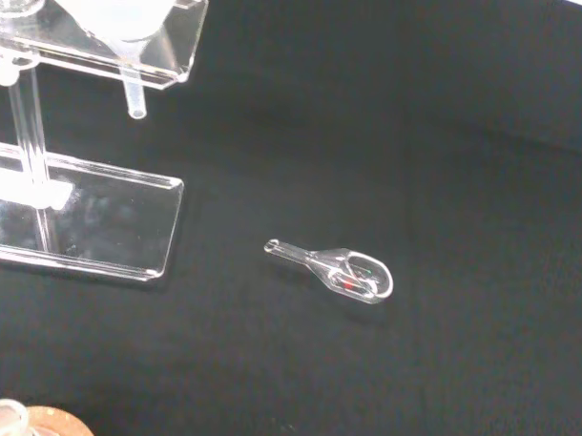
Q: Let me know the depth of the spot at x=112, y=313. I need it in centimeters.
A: 41.4 centimeters
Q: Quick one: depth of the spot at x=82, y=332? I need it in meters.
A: 0.401 meters
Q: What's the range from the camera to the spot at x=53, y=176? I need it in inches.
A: 18.4 inches
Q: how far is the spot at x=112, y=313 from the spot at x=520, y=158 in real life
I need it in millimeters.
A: 445 millimeters
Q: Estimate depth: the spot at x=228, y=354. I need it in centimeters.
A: 41.7 centimeters
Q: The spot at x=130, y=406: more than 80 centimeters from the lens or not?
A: No
